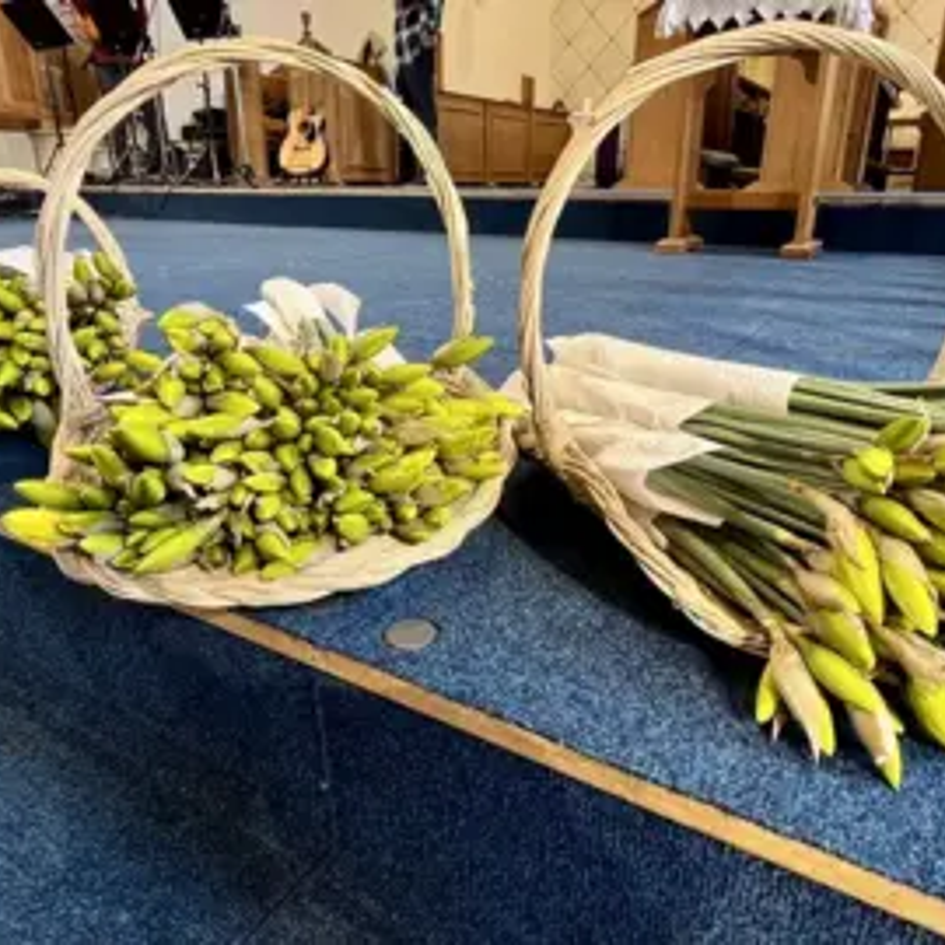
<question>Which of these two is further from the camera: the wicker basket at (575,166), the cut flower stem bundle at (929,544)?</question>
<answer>Farther: the wicker basket</answer>
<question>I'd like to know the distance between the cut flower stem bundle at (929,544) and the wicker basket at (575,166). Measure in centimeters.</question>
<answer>My estimate is 27.9 centimeters.</answer>
